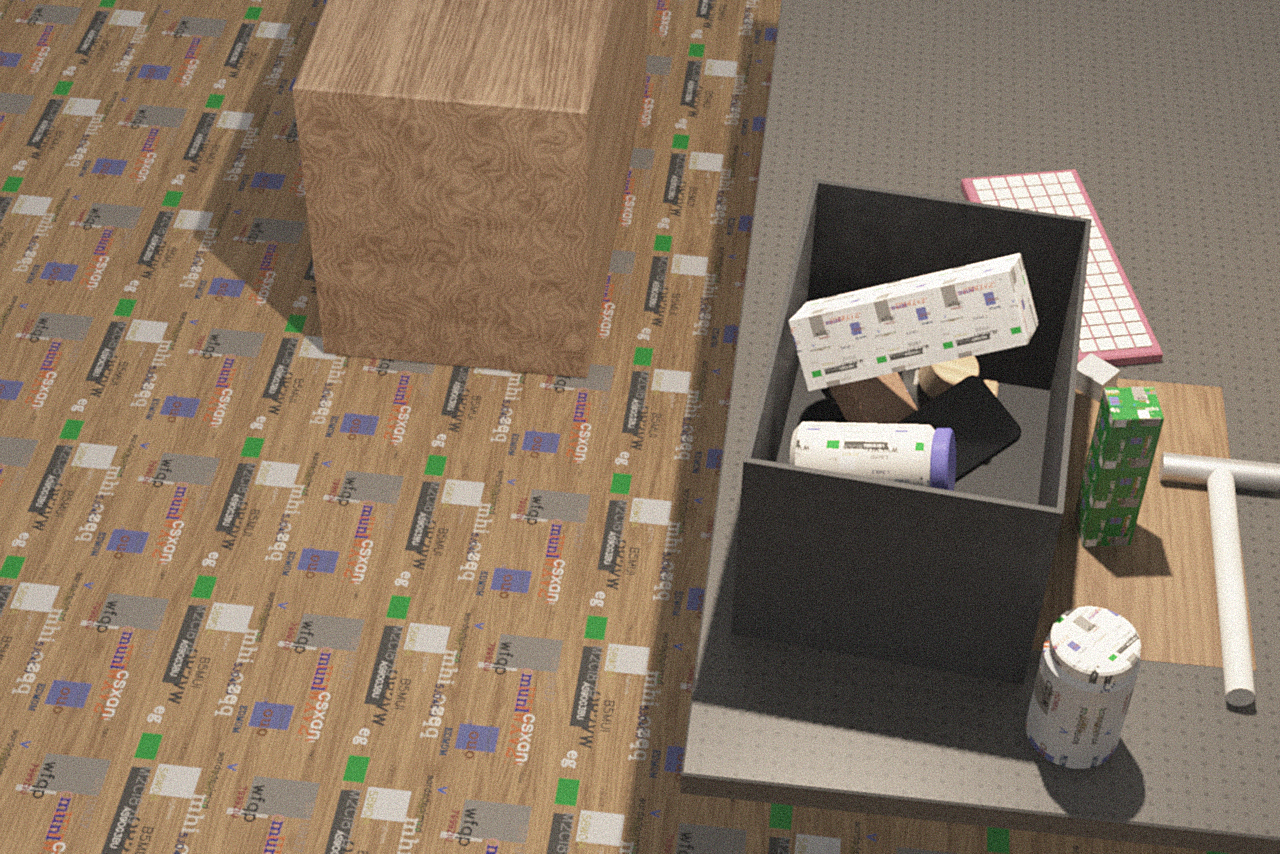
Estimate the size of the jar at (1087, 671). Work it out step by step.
Actual size ≈ 14.2 cm
Endpoints: (1064, 766), (1103, 609)
Apparent size = sqrt((1103 - 1064)^2 + (766 - 609)^2) = 162 px
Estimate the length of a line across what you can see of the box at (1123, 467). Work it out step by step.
Actual size ≈ 5.5 cm
Endpoints: (1087, 459), (1149, 474)
Apparent size = sqrt((1149 - 1087)^2 + (474 - 459)^2) = 64 px
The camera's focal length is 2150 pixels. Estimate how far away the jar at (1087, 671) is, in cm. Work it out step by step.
Distance from the camera = focal length * actual size / apparent size = 2150 * 14.2 / 162 = 188.5 cm
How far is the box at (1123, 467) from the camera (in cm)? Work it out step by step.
Distance from the camera = focal length * actual size / apparent size = 2150 * 5.5 / 64 = 184.8 cm
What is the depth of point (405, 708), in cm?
278.5
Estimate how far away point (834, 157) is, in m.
2.398
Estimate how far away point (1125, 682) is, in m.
1.737
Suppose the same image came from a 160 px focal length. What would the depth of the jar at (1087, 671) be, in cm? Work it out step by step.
Distance from the camera = focal length * actual size / apparent size = 160 * 14.2 / 162 = 14.0 cm
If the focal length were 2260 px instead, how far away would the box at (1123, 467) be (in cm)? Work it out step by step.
Distance from the camera = focal length * actual size / apparent size = 2260 * 5.5 / 64 = 194.2 cm
